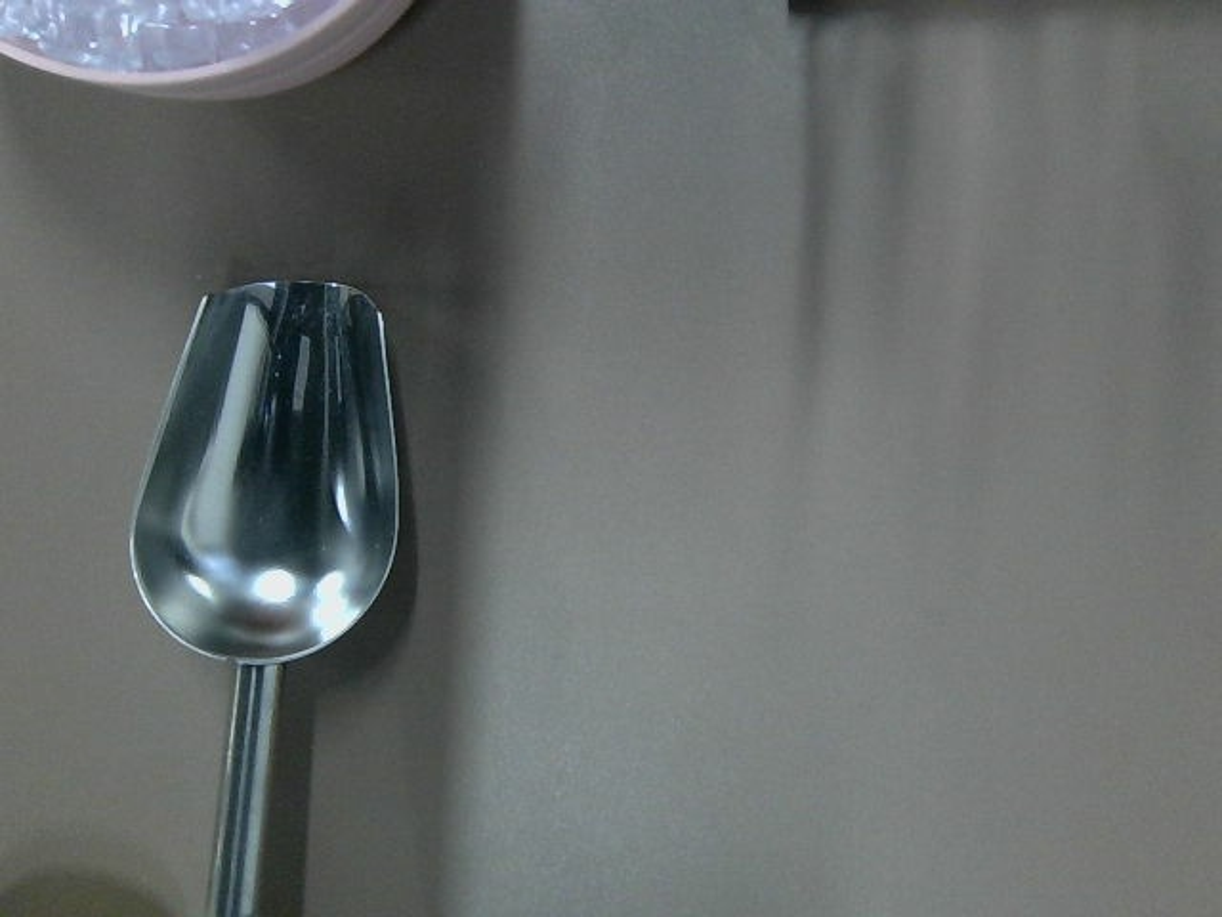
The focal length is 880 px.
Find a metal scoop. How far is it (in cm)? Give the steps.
Pixel: (264, 526)
Edges: (133, 562), (354, 621)
Size in pixels = √((354 - 133)² + (621 - 562)²) = 229 px
Real size ≈ 8.2 cm
Distance from the camera = focal length × real size / size in pixels = 880 × 8.2 / 229 = 31.5 cm
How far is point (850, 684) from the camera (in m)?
0.36
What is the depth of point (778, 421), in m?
0.36
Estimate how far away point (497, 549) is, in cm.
36.0
